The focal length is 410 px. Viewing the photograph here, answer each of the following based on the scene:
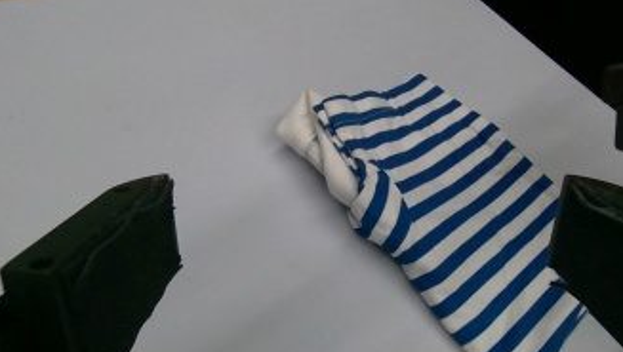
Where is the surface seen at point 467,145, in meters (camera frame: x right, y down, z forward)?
(0.117, -0.023, 0.302)

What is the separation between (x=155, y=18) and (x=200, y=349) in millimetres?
261

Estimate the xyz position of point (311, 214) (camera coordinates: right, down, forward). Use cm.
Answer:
(0.0, 2.4, 26.2)

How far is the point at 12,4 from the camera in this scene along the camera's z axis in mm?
311

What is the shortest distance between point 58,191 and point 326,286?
158 mm

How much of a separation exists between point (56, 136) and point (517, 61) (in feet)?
1.40

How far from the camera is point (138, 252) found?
3.18 inches

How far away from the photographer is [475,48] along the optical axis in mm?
430

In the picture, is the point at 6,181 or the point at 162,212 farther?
the point at 6,181

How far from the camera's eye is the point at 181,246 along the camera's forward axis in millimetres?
230

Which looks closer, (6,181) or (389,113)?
(6,181)

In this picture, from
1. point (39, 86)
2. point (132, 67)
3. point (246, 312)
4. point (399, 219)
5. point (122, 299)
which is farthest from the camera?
point (132, 67)

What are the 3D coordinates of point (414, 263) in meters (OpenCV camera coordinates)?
(0.060, 0.051, 0.235)

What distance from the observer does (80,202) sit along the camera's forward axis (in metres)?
0.23

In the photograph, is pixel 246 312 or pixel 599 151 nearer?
pixel 246 312

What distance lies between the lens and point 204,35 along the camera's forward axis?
0.34m

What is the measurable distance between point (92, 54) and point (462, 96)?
11.86 inches

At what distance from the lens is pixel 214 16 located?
0.36 meters

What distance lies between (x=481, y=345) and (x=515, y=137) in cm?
20.6

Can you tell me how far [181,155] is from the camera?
0.27 meters

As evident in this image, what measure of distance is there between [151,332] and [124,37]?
0.22 metres

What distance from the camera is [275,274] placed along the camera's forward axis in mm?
232

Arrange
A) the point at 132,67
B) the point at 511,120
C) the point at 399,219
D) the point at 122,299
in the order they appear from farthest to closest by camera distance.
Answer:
1. the point at 511,120
2. the point at 132,67
3. the point at 399,219
4. the point at 122,299
